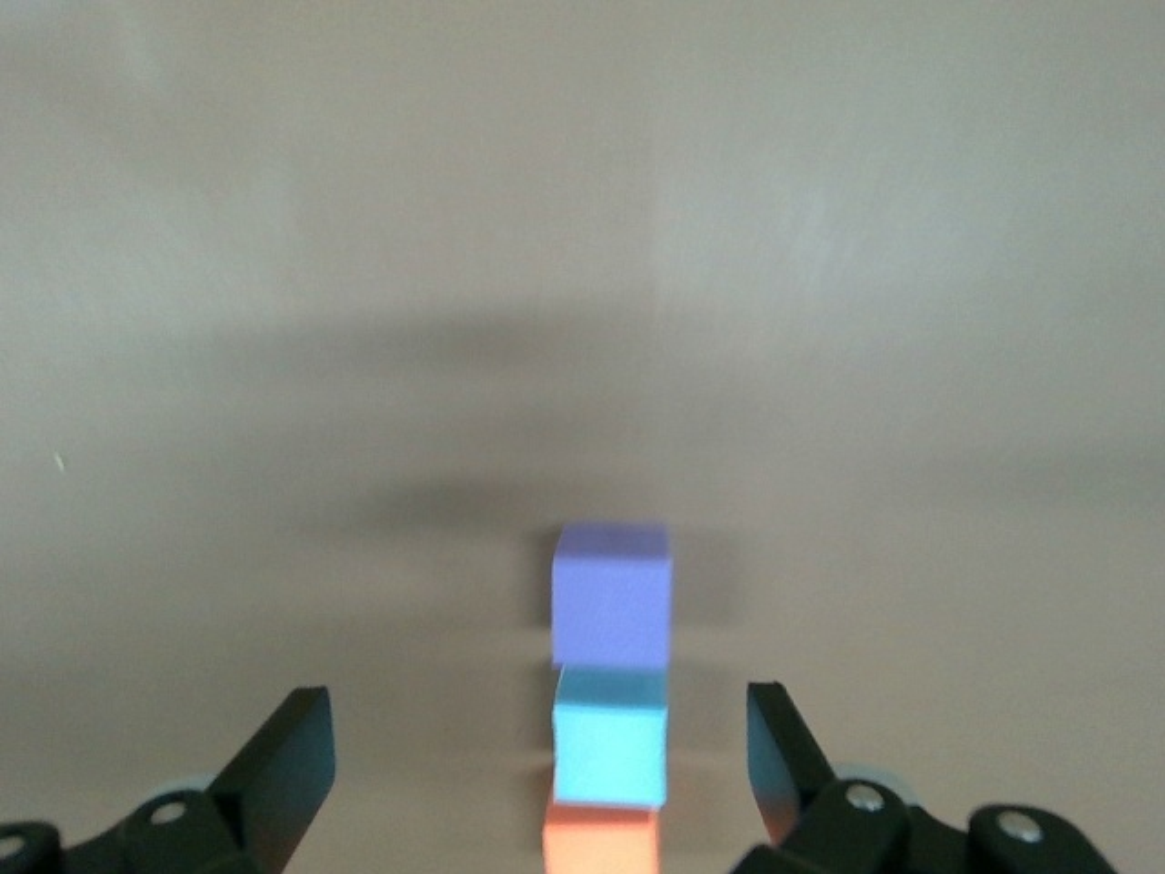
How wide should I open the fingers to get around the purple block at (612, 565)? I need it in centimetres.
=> around 6.2 centimetres
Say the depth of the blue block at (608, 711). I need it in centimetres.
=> around 38.5 centimetres
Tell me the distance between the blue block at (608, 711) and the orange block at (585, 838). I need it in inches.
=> around 3.1 inches
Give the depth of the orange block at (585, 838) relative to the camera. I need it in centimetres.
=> around 39.7 centimetres
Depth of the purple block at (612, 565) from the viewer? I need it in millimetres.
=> around 367 millimetres
